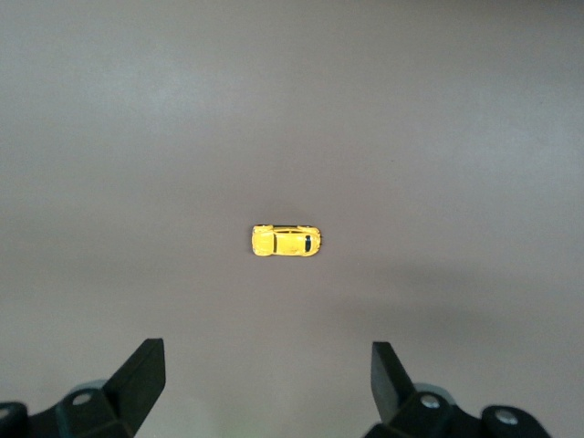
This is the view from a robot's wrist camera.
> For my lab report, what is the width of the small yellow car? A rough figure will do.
About 46 mm
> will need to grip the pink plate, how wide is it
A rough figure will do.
Pink plate not found
